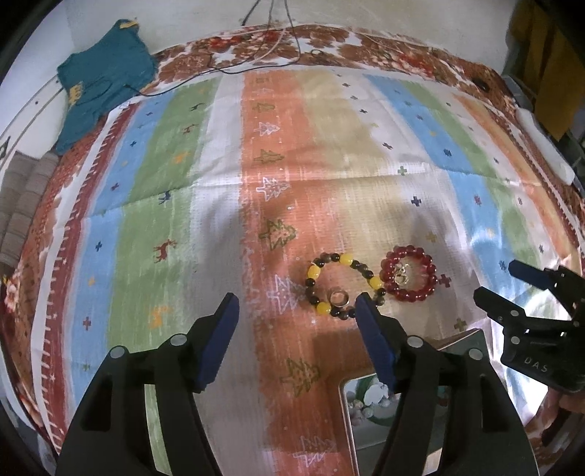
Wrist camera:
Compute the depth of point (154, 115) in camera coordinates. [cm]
37.0
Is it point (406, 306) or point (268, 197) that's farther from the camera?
point (268, 197)
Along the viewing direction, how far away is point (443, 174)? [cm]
29.9
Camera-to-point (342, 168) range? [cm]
29.6
